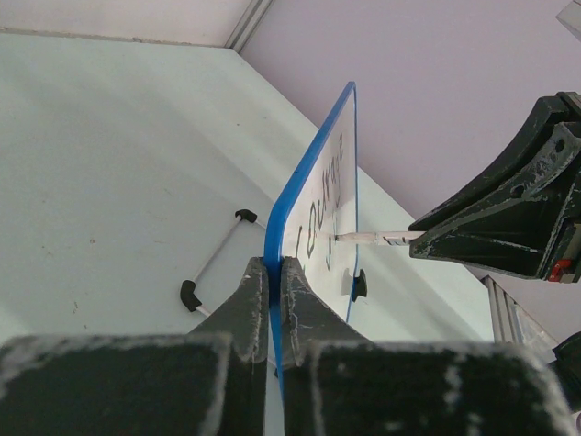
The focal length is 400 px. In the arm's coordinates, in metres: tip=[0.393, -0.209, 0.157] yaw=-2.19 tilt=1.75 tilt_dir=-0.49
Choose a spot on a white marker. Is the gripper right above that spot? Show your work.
White marker: pixel (386, 238)
Spot straight below the gripper: (126, 430)
Error right in the picture ≈ 0.105 m
Error up in the picture ≈ 0.106 m
Picture right, in the arm's axes = (cos(yaw), sin(yaw)) = (cos(-2.19), sin(-2.19)) = (-0.580, -0.814)
Picture up, in the arm's axes = (-sin(yaw), cos(yaw)) = (0.814, -0.580)
Move = error right × picture right + error up × picture up = 0.105 × (-0.580, -0.814) + 0.106 × (0.814, -0.580) = (0.025, -0.147) m
Target = tip + move = (0.393, -0.209) + (0.025, -0.147) = (0.418, -0.356) m
Length of the move = √(0.025² + (-0.147)²) = 0.149 m
Lined up (within 0.02 m)? 0.149 ≥ 0.02, so no
